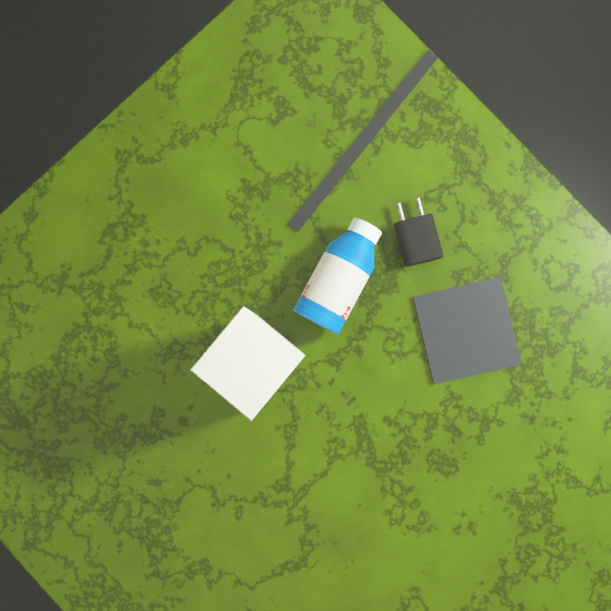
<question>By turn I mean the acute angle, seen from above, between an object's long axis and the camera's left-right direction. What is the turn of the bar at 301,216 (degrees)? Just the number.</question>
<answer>51</answer>
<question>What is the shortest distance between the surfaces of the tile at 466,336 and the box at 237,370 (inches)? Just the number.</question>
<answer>4.4</answer>
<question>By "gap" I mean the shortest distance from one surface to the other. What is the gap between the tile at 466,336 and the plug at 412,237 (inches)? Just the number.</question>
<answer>1.1</answer>
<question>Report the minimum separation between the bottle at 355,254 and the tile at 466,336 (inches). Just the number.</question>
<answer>1.9</answer>
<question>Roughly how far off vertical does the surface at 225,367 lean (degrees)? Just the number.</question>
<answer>90</answer>
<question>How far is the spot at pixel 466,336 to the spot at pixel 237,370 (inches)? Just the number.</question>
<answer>10.0</answer>
